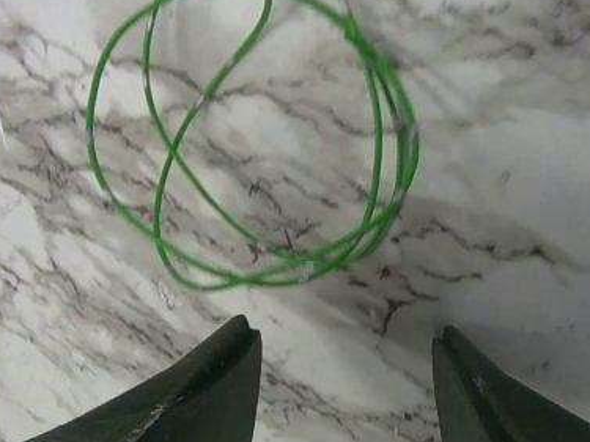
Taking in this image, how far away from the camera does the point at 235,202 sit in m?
0.168

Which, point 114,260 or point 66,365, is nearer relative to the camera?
point 114,260

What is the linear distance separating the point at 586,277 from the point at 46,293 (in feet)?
0.624

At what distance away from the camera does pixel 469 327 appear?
14.2 centimetres

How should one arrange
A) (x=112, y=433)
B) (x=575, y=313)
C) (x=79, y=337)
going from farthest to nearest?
(x=79, y=337) > (x=575, y=313) > (x=112, y=433)

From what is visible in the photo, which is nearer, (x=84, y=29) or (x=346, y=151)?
(x=346, y=151)

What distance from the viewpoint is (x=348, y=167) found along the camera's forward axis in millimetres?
144

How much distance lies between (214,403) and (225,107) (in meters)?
0.077

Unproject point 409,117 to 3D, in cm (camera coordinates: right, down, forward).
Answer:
(2.5, -2.2, 13.1)

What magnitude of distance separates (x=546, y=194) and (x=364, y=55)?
4.8 centimetres

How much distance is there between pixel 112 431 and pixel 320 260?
0.082 metres

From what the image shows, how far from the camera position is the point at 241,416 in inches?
5.16

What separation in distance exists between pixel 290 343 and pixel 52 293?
4.07 inches

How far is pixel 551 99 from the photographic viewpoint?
11.4 cm

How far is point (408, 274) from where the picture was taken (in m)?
0.146

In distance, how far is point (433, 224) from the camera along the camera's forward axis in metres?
0.137

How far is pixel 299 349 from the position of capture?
176 mm

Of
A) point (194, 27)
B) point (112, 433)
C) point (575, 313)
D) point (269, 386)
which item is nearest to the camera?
point (112, 433)

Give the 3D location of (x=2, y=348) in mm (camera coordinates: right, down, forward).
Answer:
(-123, 54, 272)

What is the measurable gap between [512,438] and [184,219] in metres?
0.124

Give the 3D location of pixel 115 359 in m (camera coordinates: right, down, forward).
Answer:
(-0.064, 0.050, 0.229)

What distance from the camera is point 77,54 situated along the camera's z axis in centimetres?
17.9
